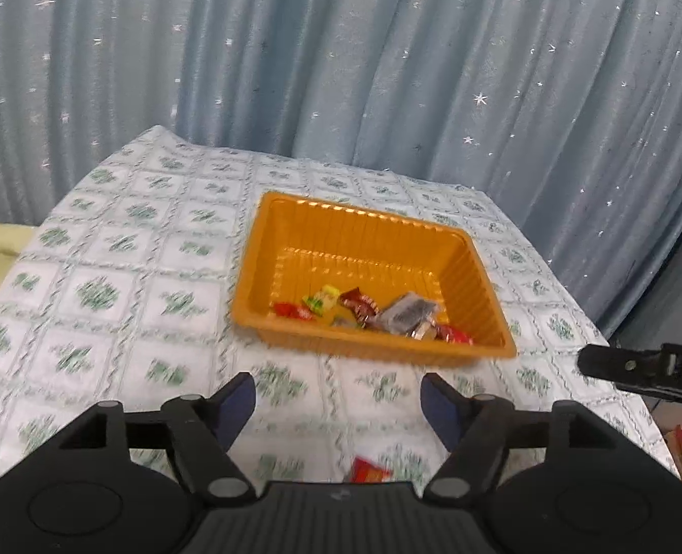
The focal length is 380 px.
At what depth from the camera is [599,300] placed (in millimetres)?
1232

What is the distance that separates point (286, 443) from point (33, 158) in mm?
860

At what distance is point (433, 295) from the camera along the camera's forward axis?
48.0cm

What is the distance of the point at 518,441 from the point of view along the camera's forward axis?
0.268 feet

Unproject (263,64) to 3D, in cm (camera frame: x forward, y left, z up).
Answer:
(68.5, 16.0, 44.0)

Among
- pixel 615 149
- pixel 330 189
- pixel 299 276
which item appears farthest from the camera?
pixel 615 149

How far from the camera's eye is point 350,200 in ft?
2.09

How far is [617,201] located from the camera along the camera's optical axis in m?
1.04

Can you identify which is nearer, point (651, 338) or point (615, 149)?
point (615, 149)

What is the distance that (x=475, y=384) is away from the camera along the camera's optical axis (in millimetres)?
382

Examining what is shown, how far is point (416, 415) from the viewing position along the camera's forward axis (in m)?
0.34

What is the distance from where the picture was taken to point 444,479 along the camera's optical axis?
6.1 centimetres

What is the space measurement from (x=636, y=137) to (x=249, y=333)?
124.0cm

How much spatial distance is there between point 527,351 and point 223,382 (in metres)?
0.37

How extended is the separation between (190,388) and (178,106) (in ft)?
2.02

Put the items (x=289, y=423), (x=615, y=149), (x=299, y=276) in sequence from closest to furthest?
1. (x=289, y=423)
2. (x=299, y=276)
3. (x=615, y=149)

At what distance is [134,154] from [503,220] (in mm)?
739

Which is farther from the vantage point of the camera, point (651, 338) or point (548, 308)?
point (651, 338)

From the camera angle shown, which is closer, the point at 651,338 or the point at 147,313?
the point at 147,313

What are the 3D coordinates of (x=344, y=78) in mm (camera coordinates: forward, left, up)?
(669, -7, 388)

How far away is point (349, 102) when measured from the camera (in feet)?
2.32

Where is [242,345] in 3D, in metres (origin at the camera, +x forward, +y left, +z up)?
(0.353, 0.095, -0.066)

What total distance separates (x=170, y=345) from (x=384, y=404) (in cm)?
21.0
